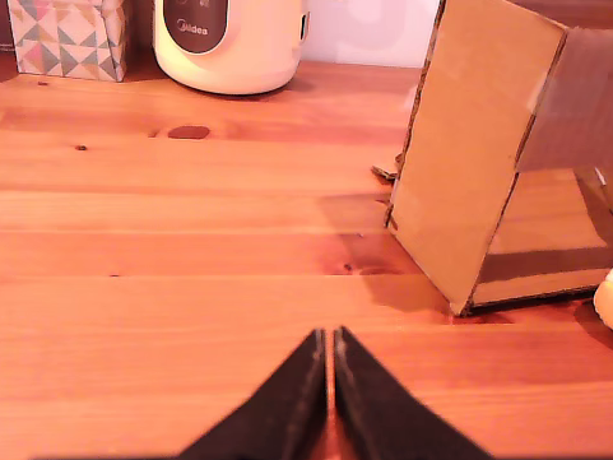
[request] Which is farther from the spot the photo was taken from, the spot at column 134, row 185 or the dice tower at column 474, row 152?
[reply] spot at column 134, row 185
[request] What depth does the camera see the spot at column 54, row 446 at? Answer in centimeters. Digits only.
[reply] 24.4
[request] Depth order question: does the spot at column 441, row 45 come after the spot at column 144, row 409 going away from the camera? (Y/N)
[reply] Y
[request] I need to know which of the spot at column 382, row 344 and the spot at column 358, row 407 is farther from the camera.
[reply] spot at column 382, row 344
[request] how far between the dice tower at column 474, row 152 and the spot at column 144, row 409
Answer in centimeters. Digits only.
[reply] 20.6
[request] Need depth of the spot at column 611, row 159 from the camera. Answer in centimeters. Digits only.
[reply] 29.8
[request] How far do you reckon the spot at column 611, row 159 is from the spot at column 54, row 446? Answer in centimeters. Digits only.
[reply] 29.7
